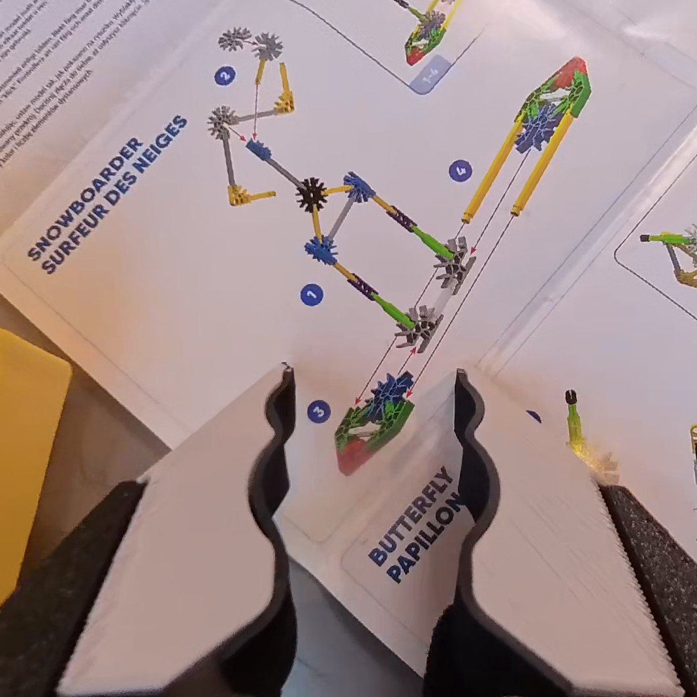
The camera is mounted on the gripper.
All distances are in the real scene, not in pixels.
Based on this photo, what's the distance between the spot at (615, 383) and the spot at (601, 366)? 0.6cm
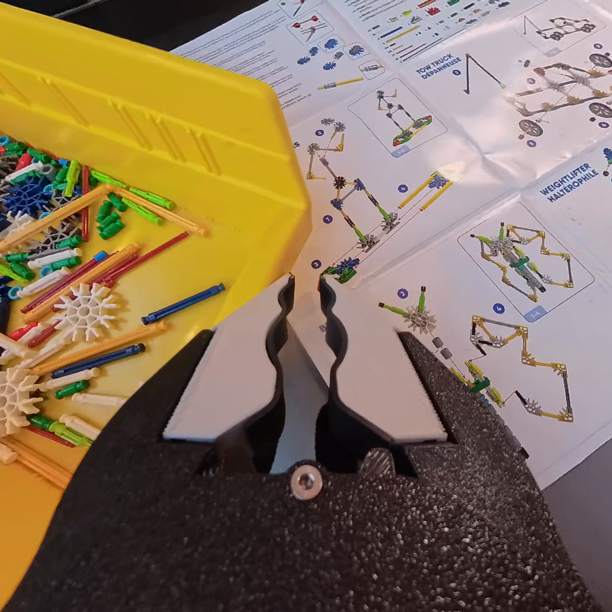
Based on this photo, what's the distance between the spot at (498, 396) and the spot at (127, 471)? 18.1cm
